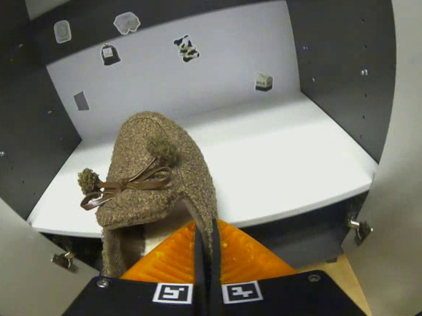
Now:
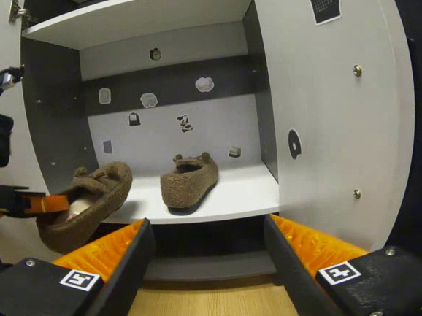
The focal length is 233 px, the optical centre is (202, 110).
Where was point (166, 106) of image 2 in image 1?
[155, 27]
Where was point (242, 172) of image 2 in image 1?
[282, 115]
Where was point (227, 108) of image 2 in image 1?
[247, 20]
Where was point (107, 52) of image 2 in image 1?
out of view
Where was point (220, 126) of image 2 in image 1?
[240, 47]
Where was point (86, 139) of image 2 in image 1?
[49, 98]
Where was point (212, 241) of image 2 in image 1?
hidden
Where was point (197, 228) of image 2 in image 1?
hidden
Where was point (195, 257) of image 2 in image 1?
hidden
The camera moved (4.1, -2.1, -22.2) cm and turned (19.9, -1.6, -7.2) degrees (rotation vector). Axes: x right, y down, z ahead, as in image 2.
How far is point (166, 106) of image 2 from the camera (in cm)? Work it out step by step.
Same point in image 1: (155, 27)
Lens distortion: too large to triangulate
Depth by eye ≈ 65.8 cm
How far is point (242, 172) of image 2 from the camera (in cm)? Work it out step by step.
Same point in image 1: (282, 115)
Lens distortion: too large to triangulate
Depth by eye ≈ 58.8 cm
